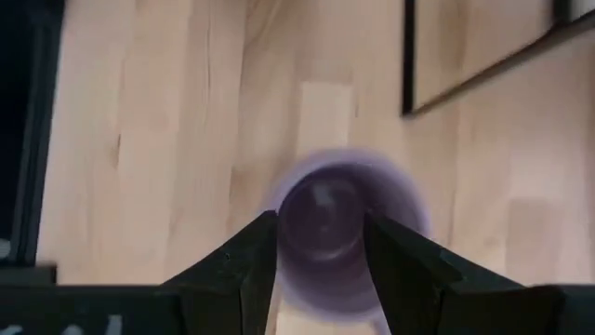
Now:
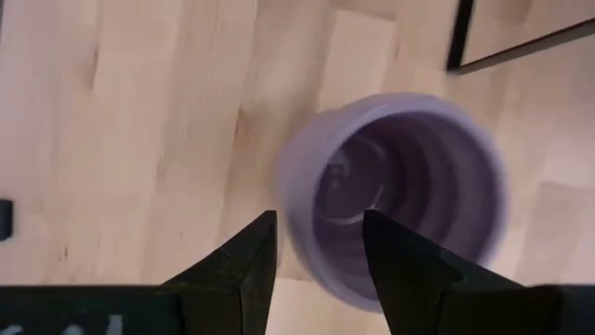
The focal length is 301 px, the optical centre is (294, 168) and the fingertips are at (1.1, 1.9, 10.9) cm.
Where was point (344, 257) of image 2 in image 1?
[335, 286]
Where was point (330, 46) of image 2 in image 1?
[300, 112]
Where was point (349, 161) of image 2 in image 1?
[330, 196]
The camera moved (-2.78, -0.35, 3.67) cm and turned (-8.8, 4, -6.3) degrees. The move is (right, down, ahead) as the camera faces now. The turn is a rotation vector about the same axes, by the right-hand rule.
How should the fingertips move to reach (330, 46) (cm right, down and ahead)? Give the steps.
Match in image 1: (300, 112)
Lens distortion: small
Without the rotation = (300, 112) rotated by (8.8, -4, 6.3) degrees = (288, 62)
Disparity in x = 288 - 330 = -42 px
Pixels from centre = 288 - 294 = -6 px
Depth = (focal length × move right - pixels from centre × move ahead) / disparity = (301 × (-2.78) - (-6) × 3.67) / (-42) = (-836.78 - (-22.02)) / (-42) = -814.76 / (-42) = 19.4 cm
Right of the camera = (x - centre x) × depth / focal length = (330 - 294) × 19.4 / 301 = 2.3 cm
Down from the camera = (y - centre y) × depth / focal length = (46 - 168) × 19.4 / 301 = -7.9 cm
Offset = (right, down, depth) - fingertips = (2.3, -7.9, 19.4) - (1.1, 1.9, 10.9) = (1.2, -9.8, 8.5) cm
If I closed now, would that point be between the fingertips? no
